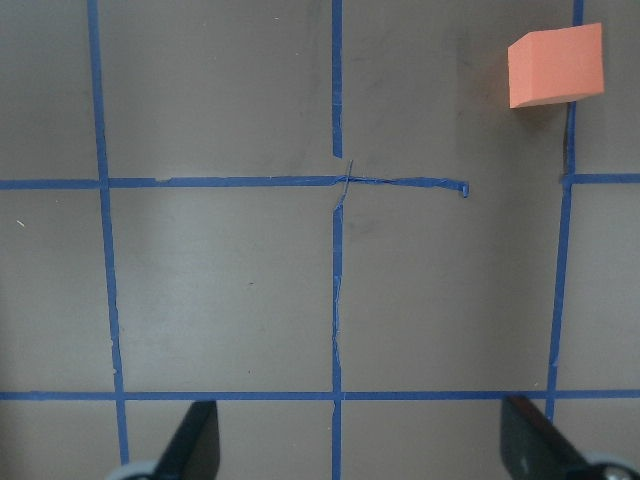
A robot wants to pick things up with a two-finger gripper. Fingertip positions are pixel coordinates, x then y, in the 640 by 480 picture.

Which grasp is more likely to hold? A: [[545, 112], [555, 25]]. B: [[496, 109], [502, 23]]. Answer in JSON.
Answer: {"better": "A", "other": "slips"}

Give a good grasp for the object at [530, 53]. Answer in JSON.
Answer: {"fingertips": [[547, 23], [550, 115]]}

